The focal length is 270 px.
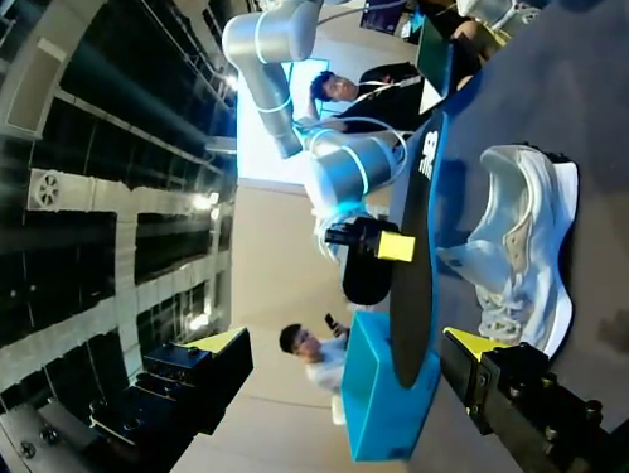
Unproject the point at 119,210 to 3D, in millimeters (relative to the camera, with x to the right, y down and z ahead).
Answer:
(-3269, -410, 3538)

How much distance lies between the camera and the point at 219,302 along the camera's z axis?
6.273 meters

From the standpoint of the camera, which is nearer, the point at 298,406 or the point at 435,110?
the point at 435,110

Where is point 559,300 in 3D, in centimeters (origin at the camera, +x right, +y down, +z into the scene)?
(25.9, 7.3, 18.9)

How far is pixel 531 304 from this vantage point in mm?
196

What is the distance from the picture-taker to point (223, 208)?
6.120 metres

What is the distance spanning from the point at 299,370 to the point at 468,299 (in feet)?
7.745

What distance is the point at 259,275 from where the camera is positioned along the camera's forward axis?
2.624 meters

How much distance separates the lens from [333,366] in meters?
1.626

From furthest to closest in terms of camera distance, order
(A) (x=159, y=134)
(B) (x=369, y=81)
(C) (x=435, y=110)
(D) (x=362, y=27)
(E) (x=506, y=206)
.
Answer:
(A) (x=159, y=134), (D) (x=362, y=27), (B) (x=369, y=81), (C) (x=435, y=110), (E) (x=506, y=206)

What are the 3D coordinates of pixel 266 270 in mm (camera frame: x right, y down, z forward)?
(-478, 336, 2607)

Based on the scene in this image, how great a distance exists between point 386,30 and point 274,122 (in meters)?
2.353

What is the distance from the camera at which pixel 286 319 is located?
8.771 ft

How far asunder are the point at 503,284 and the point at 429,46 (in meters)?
1.127

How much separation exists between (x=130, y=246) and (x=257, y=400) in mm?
3489

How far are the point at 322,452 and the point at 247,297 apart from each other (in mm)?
1725

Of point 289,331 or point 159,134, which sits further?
point 159,134

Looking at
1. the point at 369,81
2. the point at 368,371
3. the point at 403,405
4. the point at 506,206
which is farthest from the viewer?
the point at 369,81

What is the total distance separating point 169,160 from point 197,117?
1172 millimetres

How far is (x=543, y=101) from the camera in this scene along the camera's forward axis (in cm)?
24.0

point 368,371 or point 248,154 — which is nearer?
point 368,371

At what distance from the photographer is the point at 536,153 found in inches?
8.21

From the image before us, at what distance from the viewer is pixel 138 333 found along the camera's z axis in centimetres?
407.8
